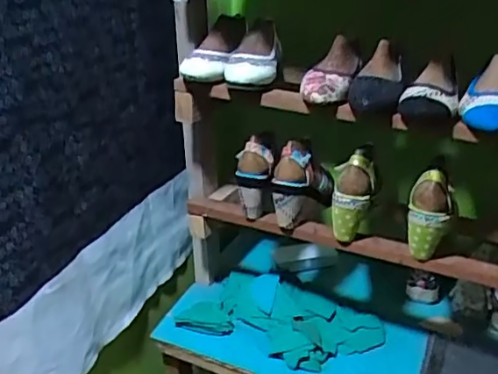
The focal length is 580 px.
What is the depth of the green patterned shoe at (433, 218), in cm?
96.2
